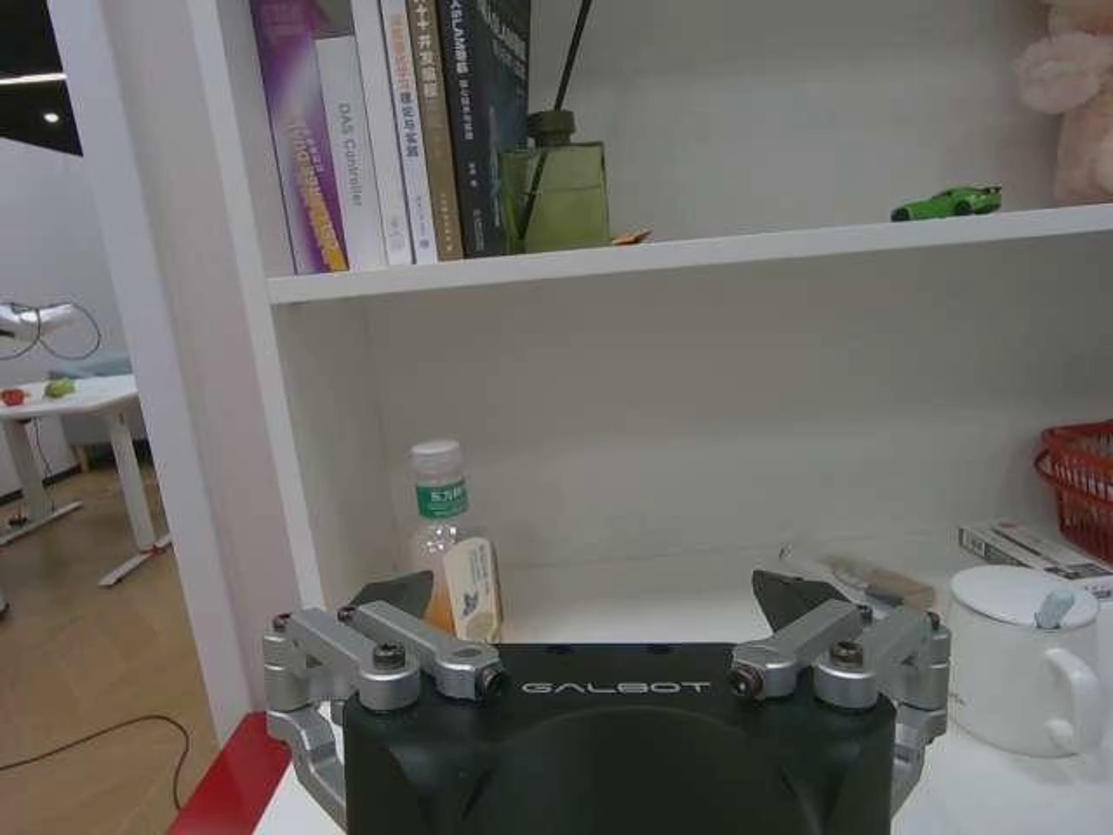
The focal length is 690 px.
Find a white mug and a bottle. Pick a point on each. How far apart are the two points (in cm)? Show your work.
White mug: at (1026, 686), depth ≈ 43.0 cm
Bottle: at (449, 547), depth ≈ 54.9 cm
Gap in the image plane ≈ 39.0 cm
Depth gap = 54.9 - 43.0 = 11.9 cm
Straight-line distance = √(gap in the image plane² + depth gap²) = √(39.0² + 11.9²) = 40.8 cm
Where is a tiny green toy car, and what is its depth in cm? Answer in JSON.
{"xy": [960, 200], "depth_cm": 54.2}
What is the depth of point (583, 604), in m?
0.696
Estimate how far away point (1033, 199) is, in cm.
70.0
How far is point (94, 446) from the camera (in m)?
4.600
